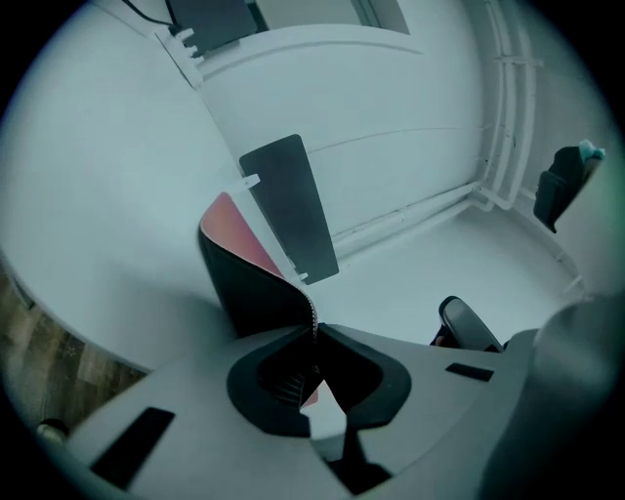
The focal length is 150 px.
<question>Distance of pixel (x=236, y=180) from the lens? [inches] Return JSON.</question>
<answer>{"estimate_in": 16.4}</answer>
<question>What is the Euclidean distance between pixel (x=372, y=331) and pixel (x=319, y=149)? [inches] Return JSON.</question>
<answer>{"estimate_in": 42.1}</answer>
<question>Pixel (x=369, y=272) vs pixel (x=319, y=149): is the first one nearer the camera? Return JSON.</question>
<answer>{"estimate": false}</answer>
<question>Which of these two is further from the camera: pixel (x=291, y=118), pixel (x=353, y=300)? Return JSON.</question>
<answer>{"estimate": "pixel (x=353, y=300)"}</answer>
<question>depth of pixel (x=372, y=331)
[inches] Return JSON.</question>
<answer>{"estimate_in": 33.3}</answer>
<question>Depth to pixel (x=365, y=263), please. [inches] Return JSON.</question>
<answer>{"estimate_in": 40.4}</answer>
<question>I'm wondering how far pixel (x=365, y=263) is from pixel (x=291, y=118). [inches] Return JSON.</question>
<answer>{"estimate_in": 37.6}</answer>
